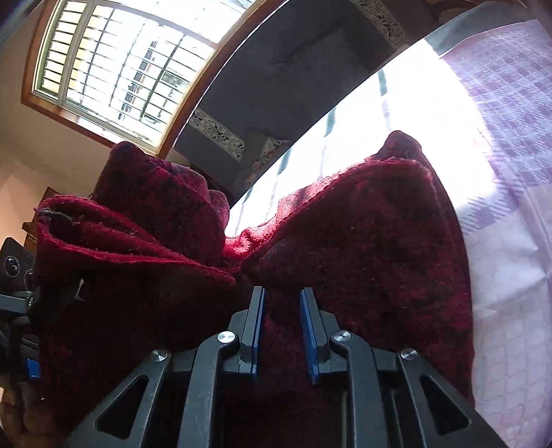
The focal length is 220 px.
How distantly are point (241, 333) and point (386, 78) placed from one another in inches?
12.63

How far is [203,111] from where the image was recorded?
1052mm

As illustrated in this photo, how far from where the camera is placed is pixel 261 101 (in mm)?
946

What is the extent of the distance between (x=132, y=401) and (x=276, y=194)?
294 millimetres

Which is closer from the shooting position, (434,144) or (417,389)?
(417,389)

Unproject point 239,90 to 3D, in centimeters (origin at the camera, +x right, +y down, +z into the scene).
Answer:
(-17.5, -63.7, 93.3)

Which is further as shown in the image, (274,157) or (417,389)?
(274,157)

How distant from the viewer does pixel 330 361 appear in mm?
65

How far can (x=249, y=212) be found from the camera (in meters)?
0.366

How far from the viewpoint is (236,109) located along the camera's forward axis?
1.012 metres

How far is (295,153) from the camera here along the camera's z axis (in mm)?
331

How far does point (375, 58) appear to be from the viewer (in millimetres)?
670

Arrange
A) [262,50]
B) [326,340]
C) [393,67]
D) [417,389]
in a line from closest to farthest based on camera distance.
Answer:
[417,389]
[326,340]
[393,67]
[262,50]

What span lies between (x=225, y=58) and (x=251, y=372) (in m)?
1.300

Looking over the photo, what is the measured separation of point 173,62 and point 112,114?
0.688m

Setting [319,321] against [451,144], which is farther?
[451,144]

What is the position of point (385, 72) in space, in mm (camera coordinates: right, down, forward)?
(148, -213, 233)

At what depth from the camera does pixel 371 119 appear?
0.715 feet

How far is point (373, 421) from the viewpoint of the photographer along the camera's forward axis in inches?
1.40

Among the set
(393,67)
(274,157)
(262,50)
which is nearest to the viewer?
(393,67)

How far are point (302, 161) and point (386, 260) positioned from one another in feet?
0.707

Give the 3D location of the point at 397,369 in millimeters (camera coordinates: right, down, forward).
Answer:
(41, 49, 57)

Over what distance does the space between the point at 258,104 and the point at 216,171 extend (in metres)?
0.496
